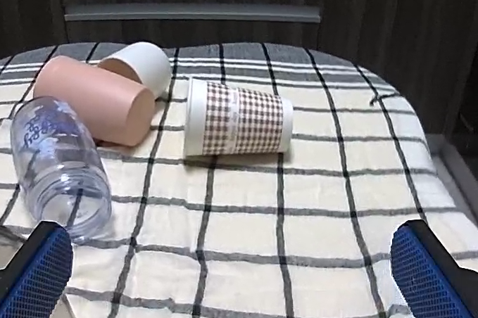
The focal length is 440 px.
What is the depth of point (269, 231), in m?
0.314
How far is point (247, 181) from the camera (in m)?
0.365
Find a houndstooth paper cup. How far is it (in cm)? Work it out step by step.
Pixel: (226, 120)
Edges: (186, 117), (292, 124)
Size in pixels = √((292 − 186)² + (124 − 117)²) = 106 px
Actual size ≈ 9.0 cm
Distance from the camera = focal length × actual size / size in pixels = 440 × 9.0 / 106 = 37.4 cm
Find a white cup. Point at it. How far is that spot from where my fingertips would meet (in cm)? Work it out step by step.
Where the fingertips would meet: at (235, 226), depth ≈ 12.9 cm
White cup: at (144, 63), depth ≈ 42.9 cm
Ahead = object depth − fingertip depth = 42.9 − 12.9 = 30.0 cm
Right of the fingertips ≈ -8.8 cm
Down from the fingertips ≈ -8.0 cm
Straight-line distance = √(ahead² + right² + down²) = √(30.0² + (-8.8)² + (-8.0)²) = 32.3 cm
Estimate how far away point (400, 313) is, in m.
0.243
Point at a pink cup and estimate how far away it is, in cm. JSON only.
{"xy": [117, 107], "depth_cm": 37.2}
